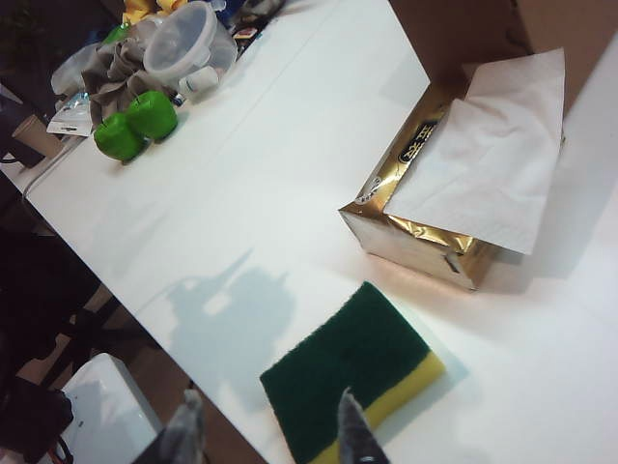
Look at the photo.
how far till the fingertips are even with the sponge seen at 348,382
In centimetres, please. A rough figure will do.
About 12 cm
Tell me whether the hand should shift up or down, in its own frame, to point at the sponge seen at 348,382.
Down
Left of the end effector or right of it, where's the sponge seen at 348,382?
Right
